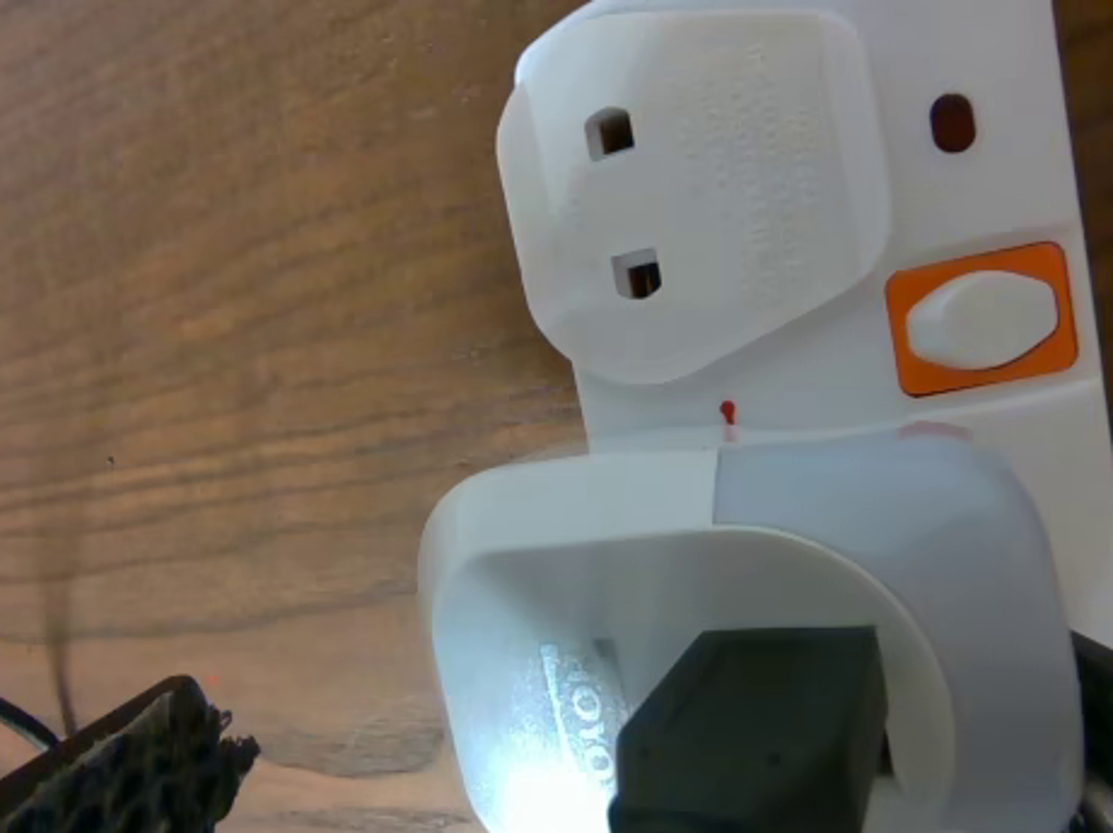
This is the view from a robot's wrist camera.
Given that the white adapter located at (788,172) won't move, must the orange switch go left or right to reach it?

Left

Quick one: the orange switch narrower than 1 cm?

Nope

